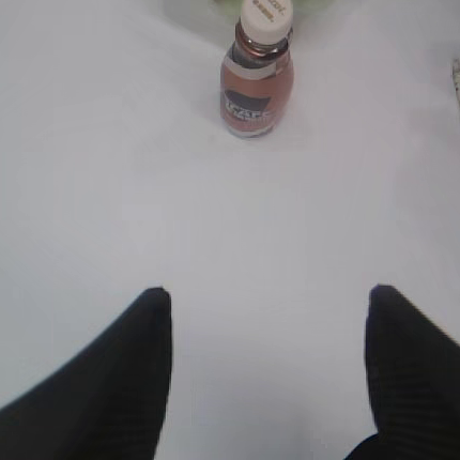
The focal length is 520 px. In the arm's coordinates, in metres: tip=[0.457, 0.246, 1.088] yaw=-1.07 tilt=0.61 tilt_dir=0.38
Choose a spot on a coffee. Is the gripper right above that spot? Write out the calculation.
Coffee: pixel (257, 62)
Going straight down, the gripper lands at: (229, 316)
Offset right in the image ≈ 0.011 m
Offset up in the image ≈ 0.166 m
Image right, in the arm's axes = (cos(yaw), sin(yaw)) = (cos(-1.07), sin(-1.07)) = (0.480, -0.877)
Image up, in the arm's axes = (-sin(yaw), cos(yaw)) = (0.877, 0.480)
Move = offset right × image right + offset up × image up = 0.011 × (0.480, -0.877) + 0.166 × (0.877, 0.480) = (0.151, 0.070) m
Target = tip + move = (0.457, 0.246) + (0.151, 0.070) = (0.608, 0.316) m
Length of the move = √(0.151² + 0.070²) = 0.166 m
Lined up (within 0.02 m)? 0.166 ≥ 0.02, so no
